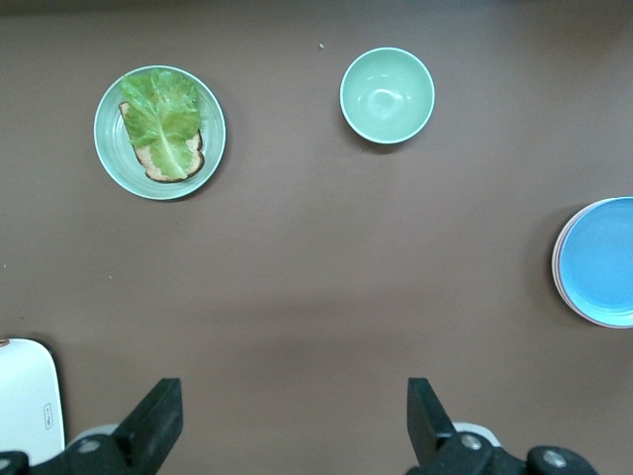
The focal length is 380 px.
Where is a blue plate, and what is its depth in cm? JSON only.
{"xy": [596, 247], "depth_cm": 58.7}
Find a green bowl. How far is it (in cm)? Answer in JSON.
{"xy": [388, 91], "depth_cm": 58.1}
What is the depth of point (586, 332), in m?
0.62
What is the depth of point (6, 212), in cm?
60.9
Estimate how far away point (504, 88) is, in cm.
59.2
